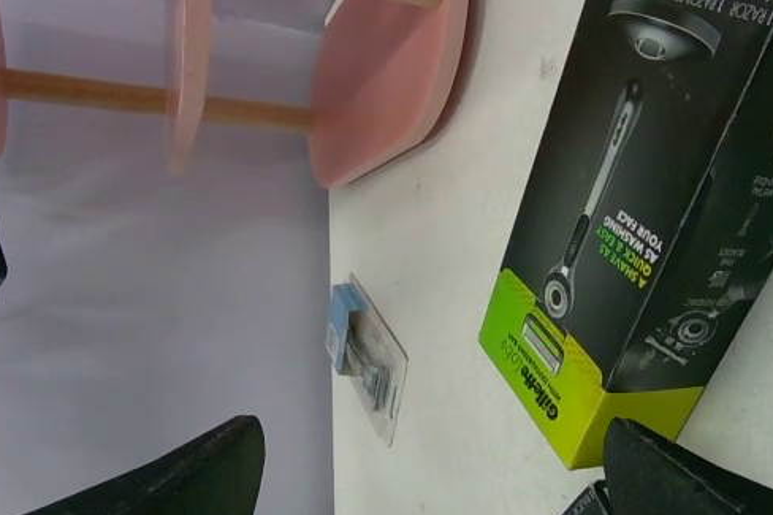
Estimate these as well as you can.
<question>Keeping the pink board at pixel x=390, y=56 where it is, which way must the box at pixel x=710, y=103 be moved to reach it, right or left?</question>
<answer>Left</answer>
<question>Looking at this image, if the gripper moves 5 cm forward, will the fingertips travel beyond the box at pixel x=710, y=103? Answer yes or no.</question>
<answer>No</answer>
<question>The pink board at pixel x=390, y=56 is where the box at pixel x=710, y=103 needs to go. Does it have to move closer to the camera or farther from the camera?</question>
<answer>Farther</answer>
